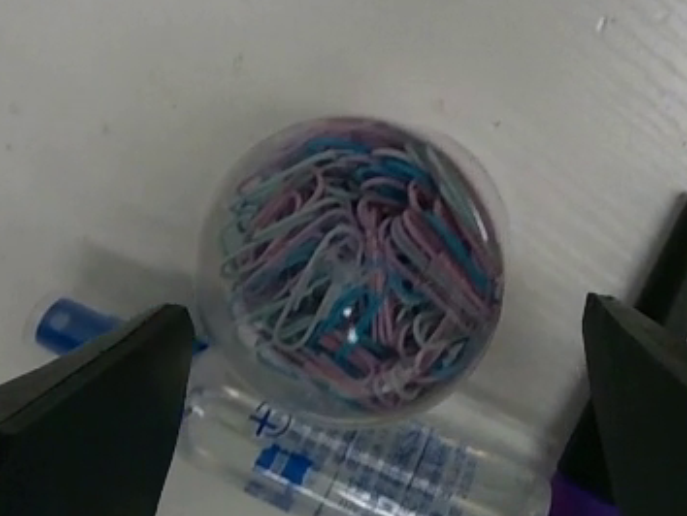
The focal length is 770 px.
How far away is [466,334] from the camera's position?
0.472 ft

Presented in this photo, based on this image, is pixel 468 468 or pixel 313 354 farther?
pixel 468 468

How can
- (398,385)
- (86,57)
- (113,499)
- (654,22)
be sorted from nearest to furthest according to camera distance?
(113,499) < (398,385) < (654,22) < (86,57)

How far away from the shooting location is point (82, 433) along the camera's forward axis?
0.106 meters

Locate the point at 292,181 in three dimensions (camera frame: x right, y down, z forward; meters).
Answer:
(-0.009, -0.014, 0.143)

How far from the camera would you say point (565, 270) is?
182mm

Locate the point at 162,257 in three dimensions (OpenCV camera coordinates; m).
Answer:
(-0.047, 0.000, 0.206)

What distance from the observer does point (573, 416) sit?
18.6 cm

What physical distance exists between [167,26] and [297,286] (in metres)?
0.088

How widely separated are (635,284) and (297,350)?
8.4cm

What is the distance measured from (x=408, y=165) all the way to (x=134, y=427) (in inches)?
2.50

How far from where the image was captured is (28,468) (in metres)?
0.092

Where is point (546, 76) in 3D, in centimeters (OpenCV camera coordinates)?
(4.8, -4.3, 17.6)

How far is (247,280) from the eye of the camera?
0.492 ft

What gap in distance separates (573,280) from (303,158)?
0.256 ft

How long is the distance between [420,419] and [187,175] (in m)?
0.086

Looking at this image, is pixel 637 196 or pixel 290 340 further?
pixel 637 196

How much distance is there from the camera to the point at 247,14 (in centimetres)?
19.1

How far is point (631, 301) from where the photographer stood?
179 mm

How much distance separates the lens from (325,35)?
18.7cm

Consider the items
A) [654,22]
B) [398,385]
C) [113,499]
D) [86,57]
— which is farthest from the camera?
[86,57]

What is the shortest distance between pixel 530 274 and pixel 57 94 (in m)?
0.131
